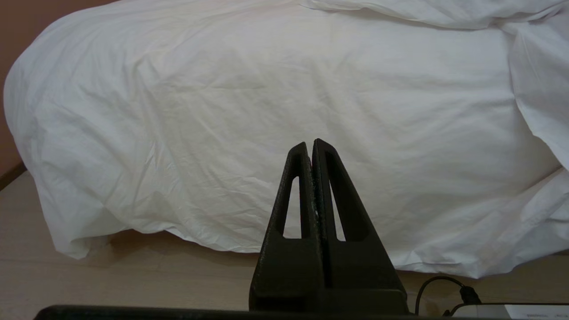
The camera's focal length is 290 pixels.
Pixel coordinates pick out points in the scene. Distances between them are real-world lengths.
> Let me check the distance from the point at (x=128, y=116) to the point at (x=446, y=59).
54.9 cm
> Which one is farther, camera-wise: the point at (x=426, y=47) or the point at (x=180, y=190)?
Farther: the point at (x=180, y=190)
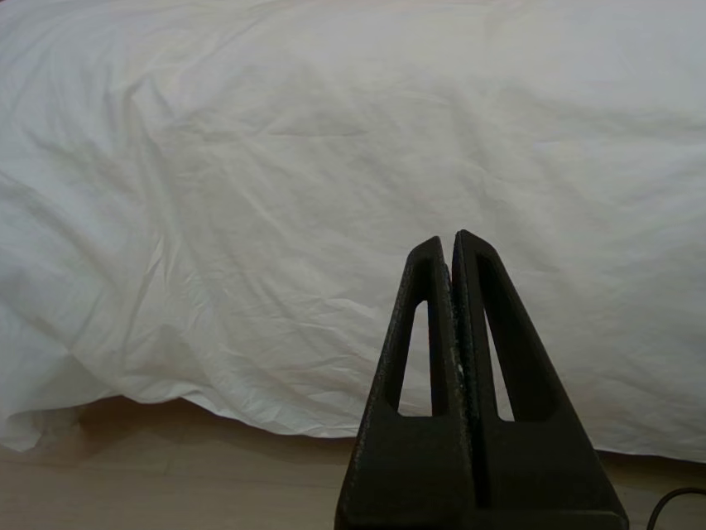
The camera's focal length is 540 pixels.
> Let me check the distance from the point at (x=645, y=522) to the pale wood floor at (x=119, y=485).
77.5 cm
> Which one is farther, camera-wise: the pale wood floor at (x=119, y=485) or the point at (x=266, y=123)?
Farther: the pale wood floor at (x=119, y=485)
